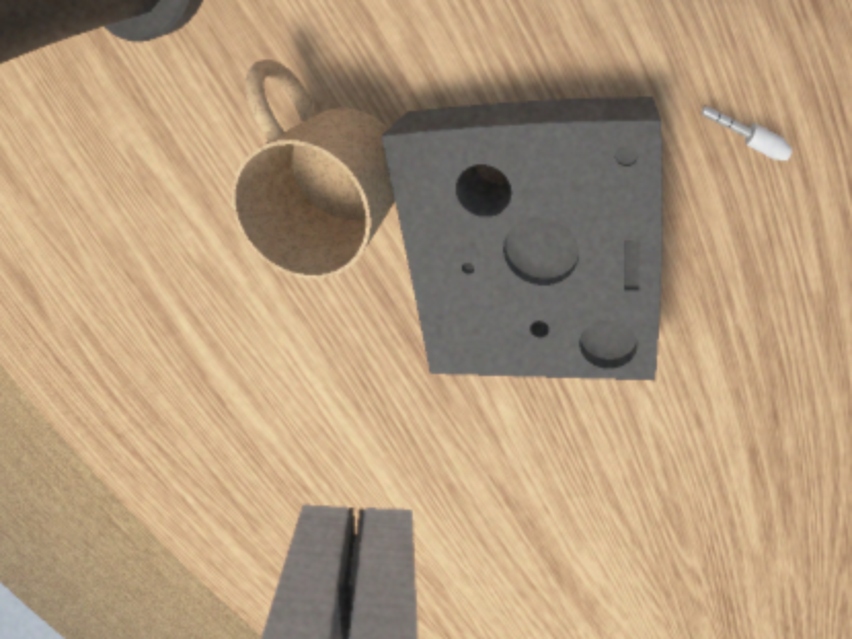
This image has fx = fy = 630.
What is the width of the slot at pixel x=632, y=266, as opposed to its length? 0.3in
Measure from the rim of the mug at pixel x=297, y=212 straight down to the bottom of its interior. 2.6in
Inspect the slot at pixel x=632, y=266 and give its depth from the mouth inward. 0.2in
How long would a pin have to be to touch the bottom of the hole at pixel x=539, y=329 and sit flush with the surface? 0.5in
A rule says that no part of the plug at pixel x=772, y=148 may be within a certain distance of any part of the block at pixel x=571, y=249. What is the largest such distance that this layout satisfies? 1.0in
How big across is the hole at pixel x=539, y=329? 0.4in
